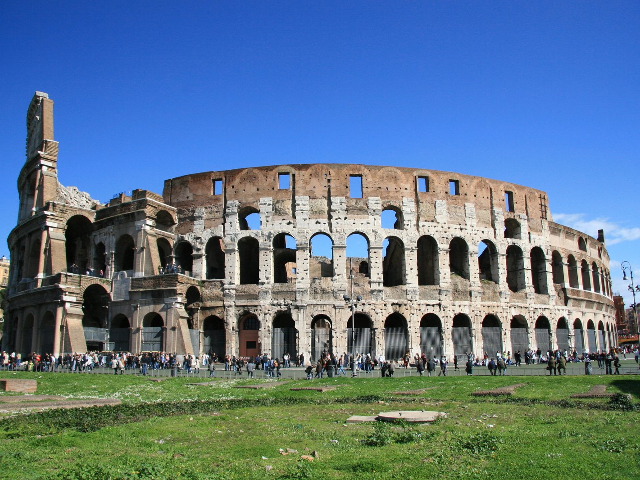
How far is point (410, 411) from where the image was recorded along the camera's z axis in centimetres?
1128

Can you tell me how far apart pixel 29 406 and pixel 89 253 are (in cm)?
2843

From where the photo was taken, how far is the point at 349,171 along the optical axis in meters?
36.5

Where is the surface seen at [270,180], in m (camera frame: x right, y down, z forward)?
(-3.28, -3.95, 36.45)

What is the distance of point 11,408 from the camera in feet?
40.3

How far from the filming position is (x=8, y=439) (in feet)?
28.5

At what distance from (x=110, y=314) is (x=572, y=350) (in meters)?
33.1

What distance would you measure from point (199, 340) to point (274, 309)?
5266 millimetres

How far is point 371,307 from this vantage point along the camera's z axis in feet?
113

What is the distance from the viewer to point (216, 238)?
37.4 m

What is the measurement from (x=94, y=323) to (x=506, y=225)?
30627mm

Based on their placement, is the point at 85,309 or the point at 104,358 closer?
the point at 104,358

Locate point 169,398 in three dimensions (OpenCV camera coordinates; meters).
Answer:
(-4.35, 4.58, 15.76)

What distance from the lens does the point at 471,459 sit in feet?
24.9

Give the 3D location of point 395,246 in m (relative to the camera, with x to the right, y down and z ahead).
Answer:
(5.38, 0.50, 39.01)

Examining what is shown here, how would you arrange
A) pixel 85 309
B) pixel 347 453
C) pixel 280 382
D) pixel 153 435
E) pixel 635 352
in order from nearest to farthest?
pixel 347 453 < pixel 153 435 < pixel 280 382 < pixel 85 309 < pixel 635 352

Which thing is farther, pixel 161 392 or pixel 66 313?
pixel 66 313

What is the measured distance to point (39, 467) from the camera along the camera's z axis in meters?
7.01

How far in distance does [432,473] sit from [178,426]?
216 inches

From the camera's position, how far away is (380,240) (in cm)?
3567

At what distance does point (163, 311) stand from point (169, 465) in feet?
89.2

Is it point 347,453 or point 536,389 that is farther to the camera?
point 536,389

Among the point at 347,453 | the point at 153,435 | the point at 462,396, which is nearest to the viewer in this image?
the point at 347,453
